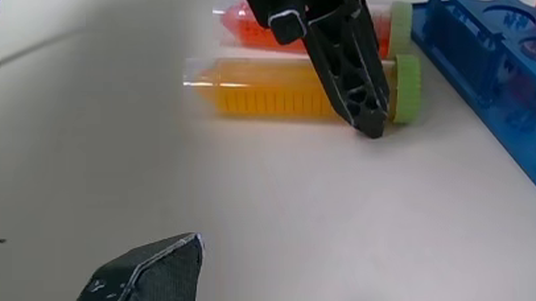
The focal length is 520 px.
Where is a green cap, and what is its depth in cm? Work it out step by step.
Location: (408, 100)
Edge pixels: (405, 124), (410, 54)
Apparent size = √((410 - 405)² + (124 - 54)²) = 70 px
Physical size ≈ 3.6 cm
Distance from the camera = focal length × physical size / apparent size = 520 × 3.6 / 70 = 26.7 cm
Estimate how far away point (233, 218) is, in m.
0.211
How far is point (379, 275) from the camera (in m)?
0.195
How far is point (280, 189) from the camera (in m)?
0.225
